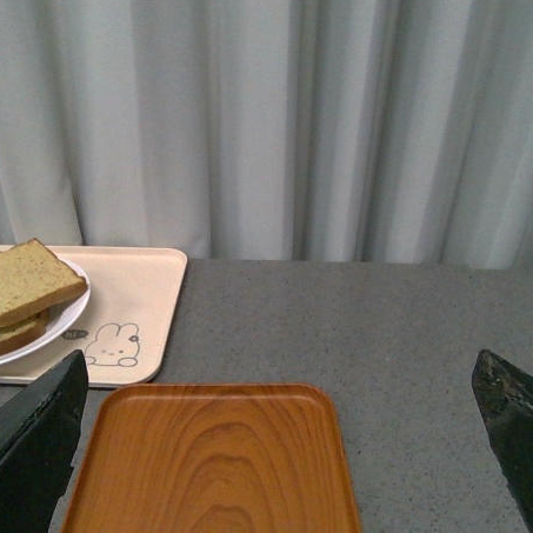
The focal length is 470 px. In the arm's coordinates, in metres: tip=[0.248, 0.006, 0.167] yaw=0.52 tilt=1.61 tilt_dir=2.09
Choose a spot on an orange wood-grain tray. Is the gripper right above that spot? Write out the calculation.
Orange wood-grain tray: at (201, 457)
Going straight down, the gripper lands: below the image
Gap right in the image: about -0.042 m
Gap up in the image: about 0.195 m
Image right, in the arm's axes = (cos(yaw), sin(yaw)) = (cos(0.52), sin(0.52)) = (0.868, 0.497)
Image up, in the arm's axes = (-sin(yaw), cos(yaw)) = (-0.497, 0.868)
Move = gap right * image right + gap up * image up = -0.042 * (0.868, 0.497) + 0.195 * (-0.497, 0.868) = (-0.133, 0.148) m
New position = tip + move = (0.248, 0.006) + (-0.133, 0.148) = (0.115, 0.154) m
Distance to move = sqrt((-0.133)^2 + 0.148^2) = 0.199 m
Lined up (within 0.02 m)? 0.199 >= 0.02, so no
